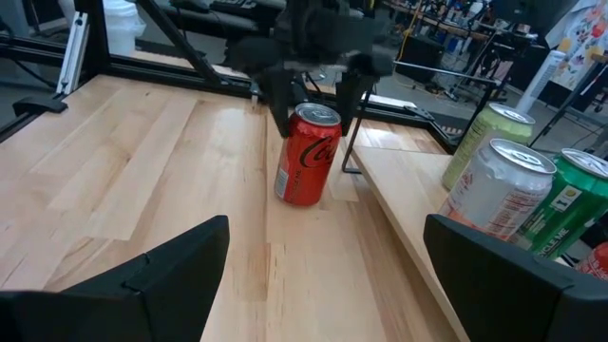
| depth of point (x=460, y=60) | 468.9 centimeters |
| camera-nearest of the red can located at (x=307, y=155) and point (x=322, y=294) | point (x=322, y=294) |
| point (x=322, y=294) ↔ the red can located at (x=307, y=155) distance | 15.1 centimeters |
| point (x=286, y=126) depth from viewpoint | 35.0 centimeters |
